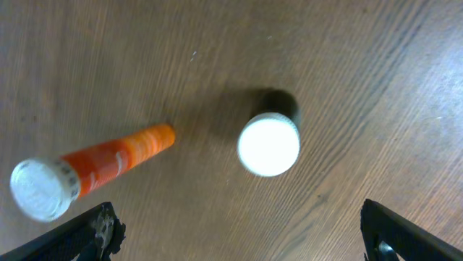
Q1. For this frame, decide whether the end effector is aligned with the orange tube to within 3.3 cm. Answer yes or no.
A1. No.

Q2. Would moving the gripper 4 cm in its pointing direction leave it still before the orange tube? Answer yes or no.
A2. Yes.

